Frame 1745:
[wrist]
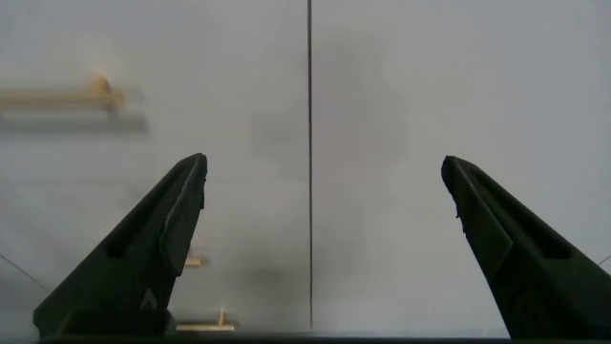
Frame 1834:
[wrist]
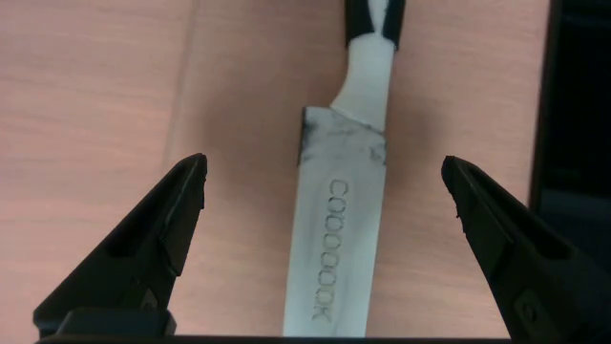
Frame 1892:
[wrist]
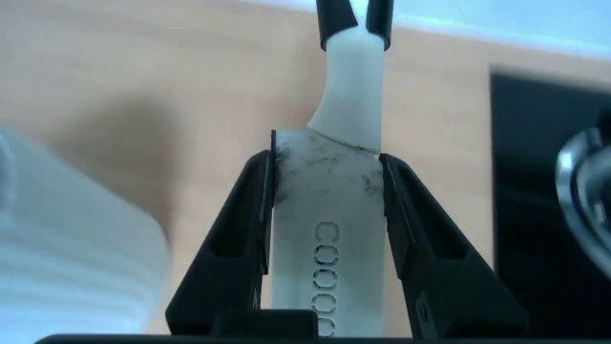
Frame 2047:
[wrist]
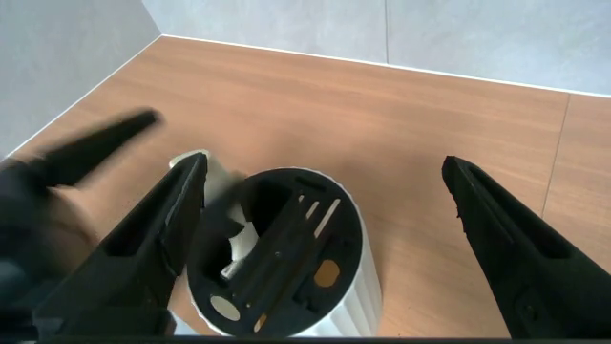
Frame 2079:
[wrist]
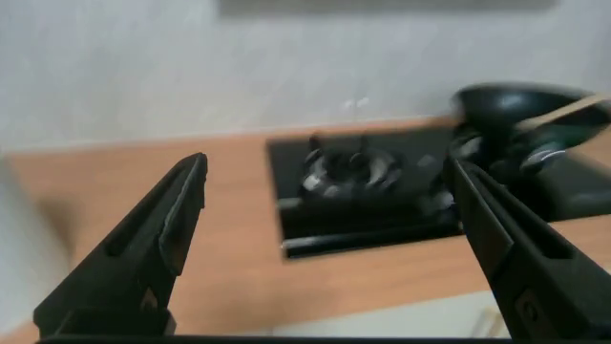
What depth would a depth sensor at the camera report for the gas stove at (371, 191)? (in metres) approx. 0.616 m
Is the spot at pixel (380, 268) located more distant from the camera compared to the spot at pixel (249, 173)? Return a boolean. false
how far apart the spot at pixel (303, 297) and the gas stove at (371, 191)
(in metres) approx. 0.267 m
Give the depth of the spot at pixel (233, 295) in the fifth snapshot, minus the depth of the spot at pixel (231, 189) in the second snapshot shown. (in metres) 0.242 m
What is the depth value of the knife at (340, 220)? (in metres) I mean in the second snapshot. approx. 0.171 m
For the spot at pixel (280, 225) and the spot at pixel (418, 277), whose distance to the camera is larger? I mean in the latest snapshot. the spot at pixel (280, 225)
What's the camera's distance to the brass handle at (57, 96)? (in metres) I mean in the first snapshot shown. approx. 0.263 m
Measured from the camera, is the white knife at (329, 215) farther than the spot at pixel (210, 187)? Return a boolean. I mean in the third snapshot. false
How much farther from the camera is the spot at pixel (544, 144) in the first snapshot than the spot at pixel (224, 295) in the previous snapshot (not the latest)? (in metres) 0.100 m
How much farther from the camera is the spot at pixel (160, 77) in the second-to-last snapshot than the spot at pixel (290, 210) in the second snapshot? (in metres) 0.732 m
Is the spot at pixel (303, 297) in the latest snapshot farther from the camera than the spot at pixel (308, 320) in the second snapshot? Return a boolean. true
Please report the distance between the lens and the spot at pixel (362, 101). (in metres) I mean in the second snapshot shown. approx. 0.172 m
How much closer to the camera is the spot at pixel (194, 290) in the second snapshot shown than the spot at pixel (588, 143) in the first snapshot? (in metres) 0.153 m
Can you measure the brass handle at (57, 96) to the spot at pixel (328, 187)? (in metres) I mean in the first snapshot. approx. 0.273 m
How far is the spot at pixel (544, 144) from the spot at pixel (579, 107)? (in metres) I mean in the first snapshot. approx. 0.048 m
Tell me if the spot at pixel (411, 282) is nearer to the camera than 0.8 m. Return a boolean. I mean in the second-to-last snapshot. true
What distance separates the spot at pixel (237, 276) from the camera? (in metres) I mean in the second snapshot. approx. 0.181 m
